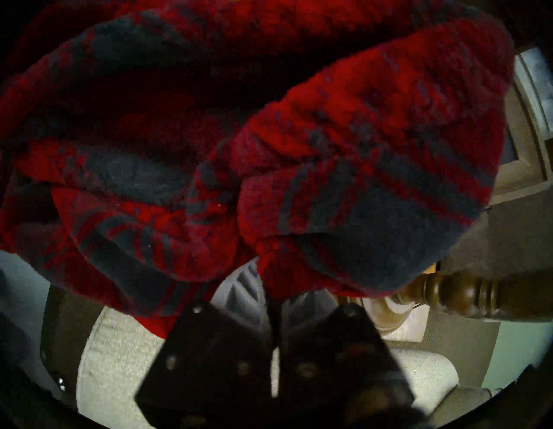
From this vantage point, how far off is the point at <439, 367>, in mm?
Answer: About 459 millimeters
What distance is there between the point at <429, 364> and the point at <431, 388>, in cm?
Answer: About 8.2 centimeters
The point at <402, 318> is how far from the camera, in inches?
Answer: About 15.1 inches
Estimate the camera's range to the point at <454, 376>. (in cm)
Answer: About 44.4 centimeters
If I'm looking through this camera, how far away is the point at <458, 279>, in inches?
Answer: About 10.2 inches
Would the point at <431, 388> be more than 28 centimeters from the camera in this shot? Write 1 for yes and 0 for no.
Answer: 1
